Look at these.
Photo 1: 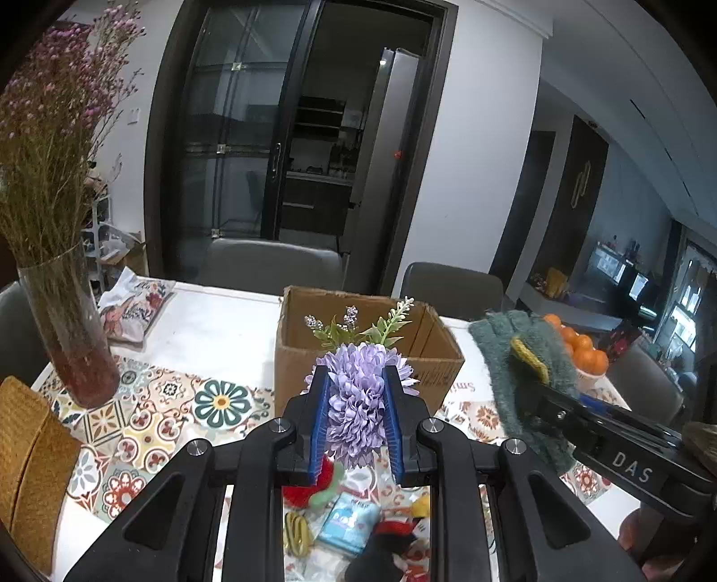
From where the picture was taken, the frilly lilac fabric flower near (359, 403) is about 12.0 centimeters away.
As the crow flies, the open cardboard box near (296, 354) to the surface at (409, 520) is 24.6 centimeters.
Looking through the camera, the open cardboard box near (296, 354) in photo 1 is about 28.2 centimeters away.
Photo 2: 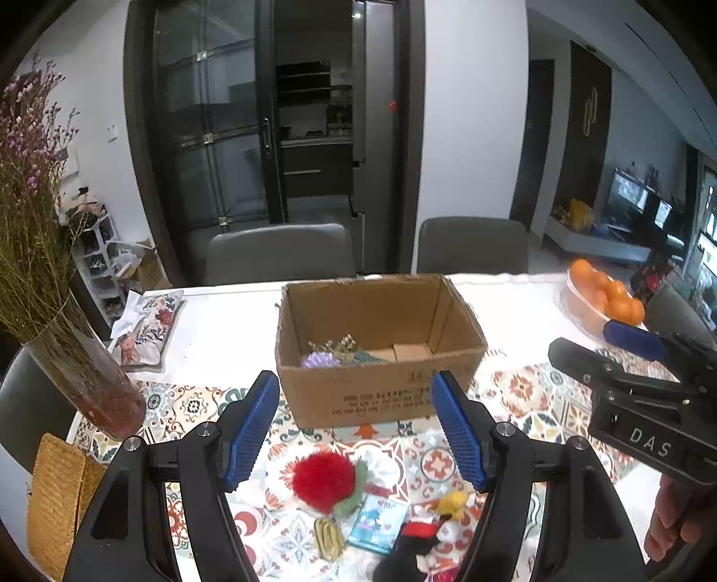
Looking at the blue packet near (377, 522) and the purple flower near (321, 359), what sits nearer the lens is the blue packet.
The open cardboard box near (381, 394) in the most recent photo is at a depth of 30.4 centimeters.
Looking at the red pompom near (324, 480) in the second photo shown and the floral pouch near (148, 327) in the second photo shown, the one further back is the floral pouch.
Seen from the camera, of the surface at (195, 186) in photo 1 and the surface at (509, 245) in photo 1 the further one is the surface at (509, 245) in photo 1.
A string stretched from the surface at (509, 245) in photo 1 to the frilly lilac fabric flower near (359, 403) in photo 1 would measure 331.0 centimeters.
